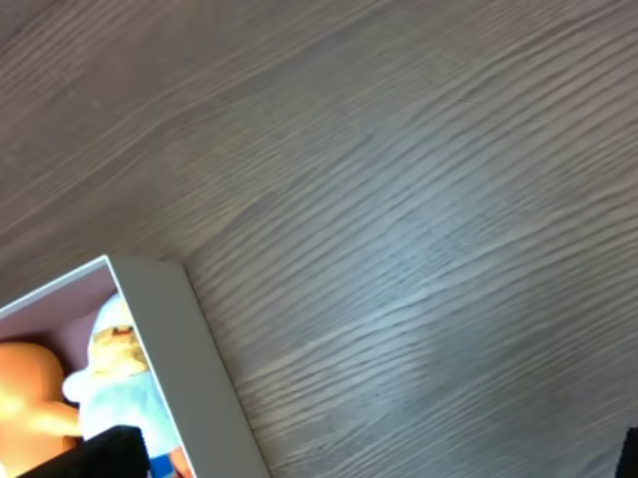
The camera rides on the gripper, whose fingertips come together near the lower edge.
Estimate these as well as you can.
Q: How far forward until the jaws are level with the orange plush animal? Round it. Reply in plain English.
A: The gripper's remaining advance to be level with the orange plush animal is 0.22 m.
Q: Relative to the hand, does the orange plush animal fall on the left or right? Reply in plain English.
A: To center on the orange plush animal, the arm must translate left.
